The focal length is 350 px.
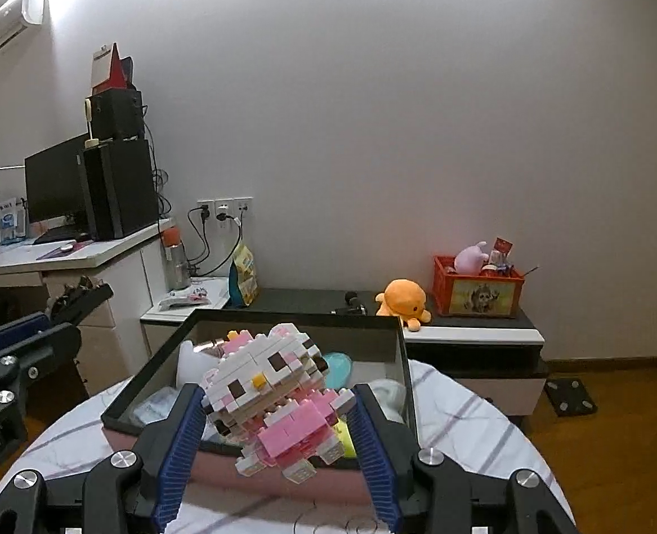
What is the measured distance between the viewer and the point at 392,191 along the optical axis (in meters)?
1.271

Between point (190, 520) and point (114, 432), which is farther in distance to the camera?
point (114, 432)

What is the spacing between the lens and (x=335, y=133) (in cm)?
122.0

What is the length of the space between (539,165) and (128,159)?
1582 mm

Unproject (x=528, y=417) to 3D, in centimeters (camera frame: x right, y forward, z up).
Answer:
(84.9, 115.4, -57.2)

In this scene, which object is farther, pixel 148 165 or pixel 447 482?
pixel 148 165

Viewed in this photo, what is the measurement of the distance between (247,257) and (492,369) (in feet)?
3.220

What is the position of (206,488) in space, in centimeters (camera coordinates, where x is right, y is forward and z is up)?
(-9.9, 23.8, -18.7)

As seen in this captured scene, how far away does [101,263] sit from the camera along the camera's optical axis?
3.092ft

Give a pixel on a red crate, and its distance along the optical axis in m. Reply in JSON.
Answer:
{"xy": [478, 291], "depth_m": 1.141}

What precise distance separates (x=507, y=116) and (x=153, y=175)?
1454mm

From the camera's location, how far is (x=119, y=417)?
25.9cm

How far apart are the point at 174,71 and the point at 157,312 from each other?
0.989 meters

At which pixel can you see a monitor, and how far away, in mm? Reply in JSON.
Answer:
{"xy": [55, 196], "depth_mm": 1208}

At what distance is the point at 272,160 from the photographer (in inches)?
50.05

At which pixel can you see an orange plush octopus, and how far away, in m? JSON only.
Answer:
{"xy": [402, 303], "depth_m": 1.098}

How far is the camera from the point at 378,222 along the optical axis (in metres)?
1.315

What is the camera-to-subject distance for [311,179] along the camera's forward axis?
1283 mm

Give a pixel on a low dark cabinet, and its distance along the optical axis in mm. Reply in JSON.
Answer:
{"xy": [472, 333], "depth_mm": 1065}

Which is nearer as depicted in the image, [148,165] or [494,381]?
[494,381]

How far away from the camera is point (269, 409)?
0.098 m
